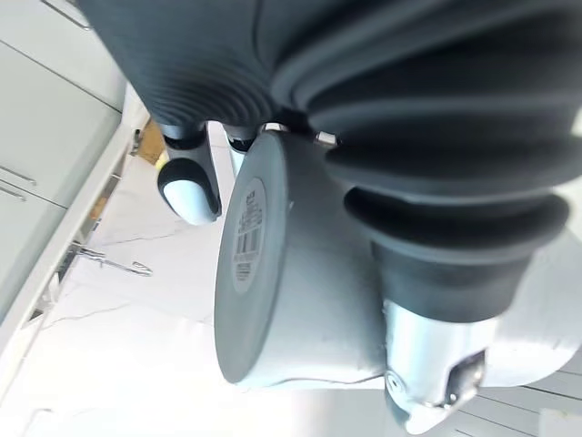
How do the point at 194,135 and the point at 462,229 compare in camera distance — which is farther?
the point at 194,135

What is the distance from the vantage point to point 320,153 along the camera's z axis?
8.9cm

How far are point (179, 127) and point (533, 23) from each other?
95 mm

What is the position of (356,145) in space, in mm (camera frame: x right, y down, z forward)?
(13, -18, 62)

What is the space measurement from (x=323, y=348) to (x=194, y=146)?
3.44 inches

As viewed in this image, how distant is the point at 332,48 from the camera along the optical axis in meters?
0.053

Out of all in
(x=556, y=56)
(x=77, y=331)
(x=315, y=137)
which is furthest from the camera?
(x=77, y=331)

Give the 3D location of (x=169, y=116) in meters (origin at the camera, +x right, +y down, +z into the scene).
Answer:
(-0.041, -0.036, 0.089)

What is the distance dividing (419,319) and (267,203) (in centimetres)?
5.6

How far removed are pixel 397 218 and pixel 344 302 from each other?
0.101ft

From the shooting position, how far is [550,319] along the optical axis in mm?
91

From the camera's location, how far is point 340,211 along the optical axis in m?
0.086

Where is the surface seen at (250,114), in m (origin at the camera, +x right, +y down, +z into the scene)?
(-0.014, -0.034, 0.083)

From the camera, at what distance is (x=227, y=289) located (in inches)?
4.25

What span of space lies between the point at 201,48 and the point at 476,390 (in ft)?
0.373

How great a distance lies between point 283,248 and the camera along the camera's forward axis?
7.9cm

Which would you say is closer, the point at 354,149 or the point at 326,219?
the point at 354,149

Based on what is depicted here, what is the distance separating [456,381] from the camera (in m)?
0.072

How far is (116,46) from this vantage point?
0.067m

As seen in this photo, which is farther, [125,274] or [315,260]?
[125,274]

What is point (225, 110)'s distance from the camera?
8.2 centimetres

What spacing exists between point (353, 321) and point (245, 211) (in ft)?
0.190

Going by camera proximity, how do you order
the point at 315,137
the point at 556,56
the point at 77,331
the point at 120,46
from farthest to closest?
the point at 77,331, the point at 315,137, the point at 120,46, the point at 556,56
